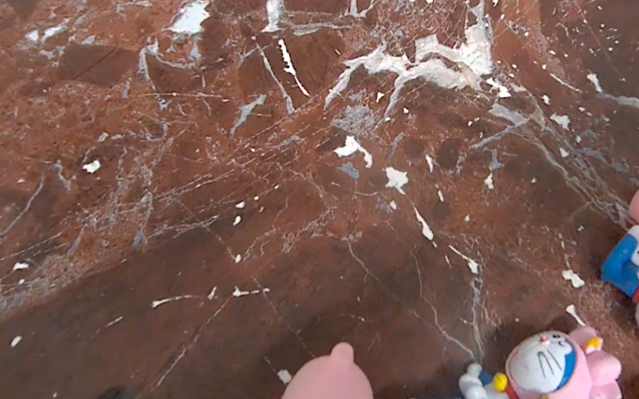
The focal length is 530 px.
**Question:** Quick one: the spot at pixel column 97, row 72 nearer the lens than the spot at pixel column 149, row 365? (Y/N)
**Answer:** N.

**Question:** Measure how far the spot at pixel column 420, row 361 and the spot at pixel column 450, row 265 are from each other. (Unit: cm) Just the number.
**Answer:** 3.6

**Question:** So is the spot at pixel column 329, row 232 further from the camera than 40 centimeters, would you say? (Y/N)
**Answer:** N.

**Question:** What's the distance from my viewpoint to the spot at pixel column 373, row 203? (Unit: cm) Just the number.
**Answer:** 22.4

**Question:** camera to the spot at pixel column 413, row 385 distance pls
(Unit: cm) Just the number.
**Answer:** 20.4

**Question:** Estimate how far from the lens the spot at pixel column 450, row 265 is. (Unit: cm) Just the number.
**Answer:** 21.4

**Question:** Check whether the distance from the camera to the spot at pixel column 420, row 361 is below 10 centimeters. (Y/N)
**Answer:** N.

